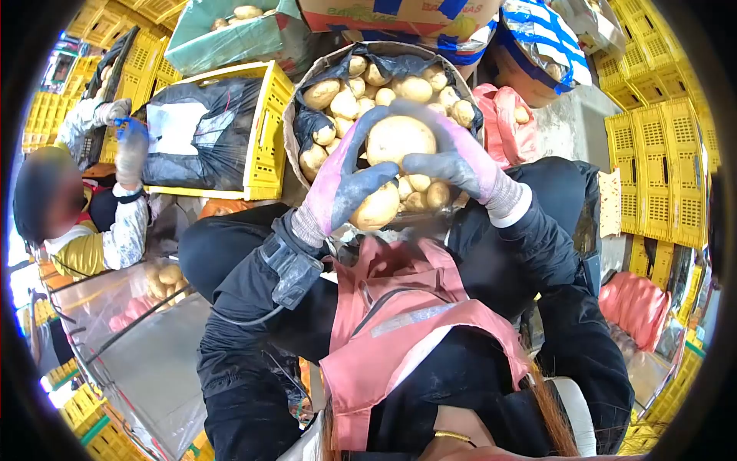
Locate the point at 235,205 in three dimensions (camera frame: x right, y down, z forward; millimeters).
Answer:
(-427, -66, 663)

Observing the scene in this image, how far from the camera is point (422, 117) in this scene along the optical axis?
0.853 feet

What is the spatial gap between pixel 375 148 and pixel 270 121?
19.97 inches

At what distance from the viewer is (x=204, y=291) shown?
292 mm

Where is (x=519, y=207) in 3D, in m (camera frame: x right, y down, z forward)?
(0.186, -0.024, 0.249)

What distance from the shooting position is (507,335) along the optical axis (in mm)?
221

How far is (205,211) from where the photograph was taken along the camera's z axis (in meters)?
0.667

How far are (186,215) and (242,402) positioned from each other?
0.906 meters

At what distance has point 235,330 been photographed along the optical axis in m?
0.251

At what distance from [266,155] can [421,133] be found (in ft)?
1.782

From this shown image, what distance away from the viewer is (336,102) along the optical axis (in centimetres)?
50.9

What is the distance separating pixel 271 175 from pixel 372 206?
52.9 centimetres

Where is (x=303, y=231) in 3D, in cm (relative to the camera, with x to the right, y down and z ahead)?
(-7.8, 0.7, 27.3)

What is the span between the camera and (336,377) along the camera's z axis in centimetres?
23.8

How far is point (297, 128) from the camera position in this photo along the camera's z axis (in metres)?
0.531

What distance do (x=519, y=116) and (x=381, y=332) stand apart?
2.525ft

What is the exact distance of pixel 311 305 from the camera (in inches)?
15.16

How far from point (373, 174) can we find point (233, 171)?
0.504 m
